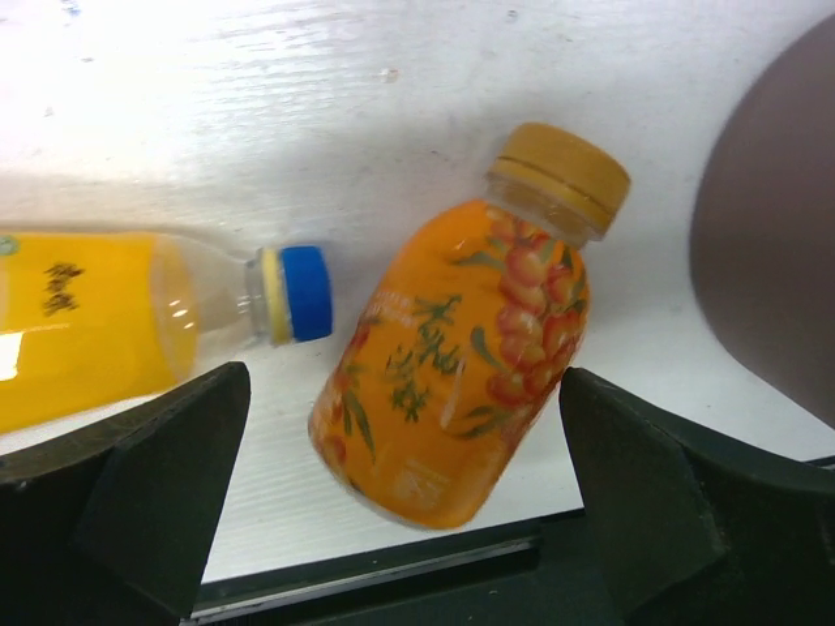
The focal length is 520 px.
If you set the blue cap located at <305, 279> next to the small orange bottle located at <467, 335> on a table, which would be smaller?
The blue cap

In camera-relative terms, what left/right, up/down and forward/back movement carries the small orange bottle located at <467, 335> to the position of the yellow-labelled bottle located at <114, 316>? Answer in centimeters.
Left 9.1 centimetres, up 0.5 centimetres and forward 0.4 centimetres

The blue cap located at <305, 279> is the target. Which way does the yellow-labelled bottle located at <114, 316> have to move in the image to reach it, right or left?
Right

